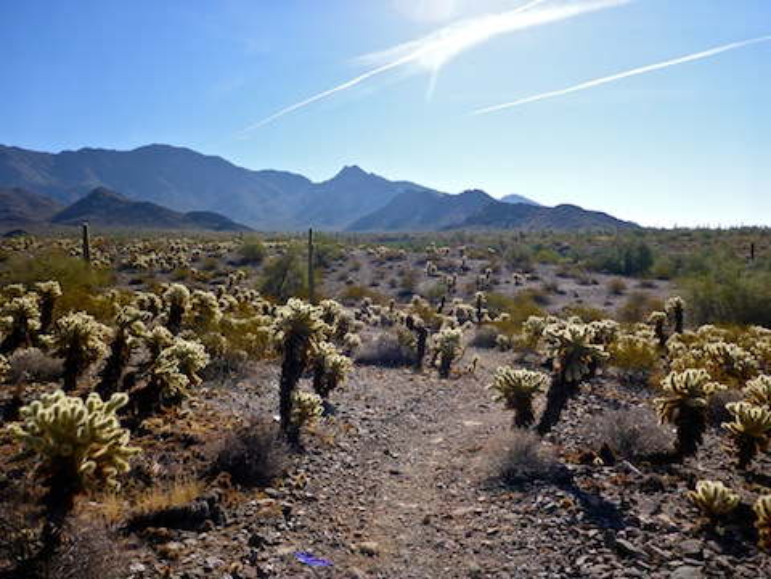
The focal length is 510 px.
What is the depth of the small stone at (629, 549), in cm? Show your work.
Opposite edges: (614, 540), (647, 557)
Real span ≈ 37.9 cm
Span in the image = √((647 − 614)² + (557 − 540)²) = 37 px
Distance = focal length × real span ÷ span in the image = 510 × 37.9 ÷ 37 = 522.4 cm
